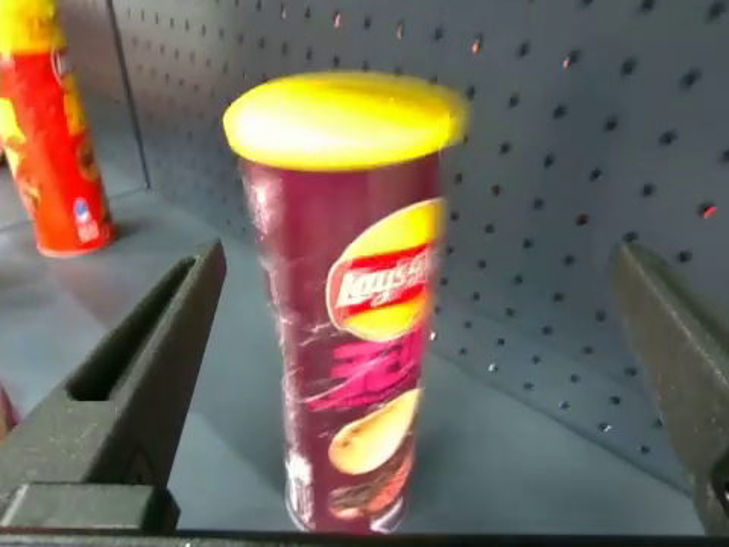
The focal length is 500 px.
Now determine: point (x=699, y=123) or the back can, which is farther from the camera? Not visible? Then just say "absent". Point (x=699, y=123).
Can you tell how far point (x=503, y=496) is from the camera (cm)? Approximately 27.0cm.
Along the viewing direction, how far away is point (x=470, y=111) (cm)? Approximately 28.5cm.
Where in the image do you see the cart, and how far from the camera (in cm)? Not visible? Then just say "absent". absent
